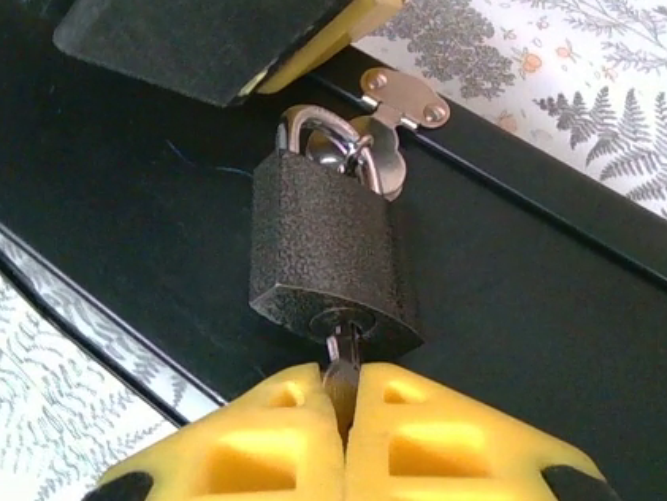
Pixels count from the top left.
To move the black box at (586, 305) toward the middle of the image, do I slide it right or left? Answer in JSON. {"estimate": "left"}
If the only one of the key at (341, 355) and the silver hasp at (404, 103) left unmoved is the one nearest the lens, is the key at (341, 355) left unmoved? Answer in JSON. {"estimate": "yes"}
